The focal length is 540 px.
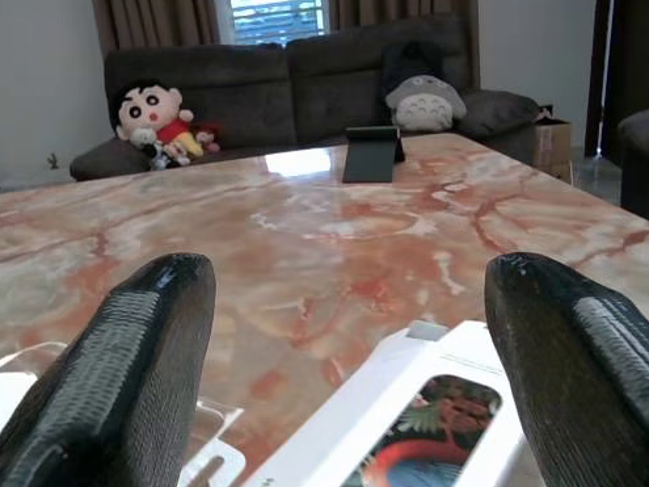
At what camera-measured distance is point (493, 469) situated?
0.678 feet

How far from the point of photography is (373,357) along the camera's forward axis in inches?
12.75

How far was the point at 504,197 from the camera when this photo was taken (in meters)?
0.592

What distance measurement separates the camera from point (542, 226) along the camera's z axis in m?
0.506

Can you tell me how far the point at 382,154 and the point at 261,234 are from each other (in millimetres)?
231

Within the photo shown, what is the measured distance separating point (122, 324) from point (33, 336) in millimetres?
398

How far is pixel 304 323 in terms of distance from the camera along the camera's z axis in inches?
15.12

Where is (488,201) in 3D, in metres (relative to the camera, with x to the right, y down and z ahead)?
(0.178, -0.046, 0.582)

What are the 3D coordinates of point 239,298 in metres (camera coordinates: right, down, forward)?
(-0.069, 0.044, 0.429)

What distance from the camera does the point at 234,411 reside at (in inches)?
11.71

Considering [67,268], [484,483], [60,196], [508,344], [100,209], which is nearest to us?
[508,344]

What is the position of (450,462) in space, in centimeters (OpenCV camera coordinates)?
(4.9, 8.6, 21.2)

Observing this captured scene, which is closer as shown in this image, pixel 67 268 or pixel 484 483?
pixel 484 483

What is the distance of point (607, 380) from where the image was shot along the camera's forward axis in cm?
6.4

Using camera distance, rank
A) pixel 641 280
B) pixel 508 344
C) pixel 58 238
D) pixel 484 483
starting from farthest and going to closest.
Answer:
pixel 58 238
pixel 641 280
pixel 484 483
pixel 508 344

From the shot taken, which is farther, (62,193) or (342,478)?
(62,193)

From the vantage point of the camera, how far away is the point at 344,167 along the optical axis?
0.782 meters

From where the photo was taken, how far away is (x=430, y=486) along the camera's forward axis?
0.664 ft

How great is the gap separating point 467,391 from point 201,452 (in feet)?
0.424

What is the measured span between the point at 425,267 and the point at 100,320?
1.298 feet

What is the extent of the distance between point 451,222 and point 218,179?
0.402 metres

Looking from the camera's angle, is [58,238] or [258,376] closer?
[258,376]

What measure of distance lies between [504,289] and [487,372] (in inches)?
7.06
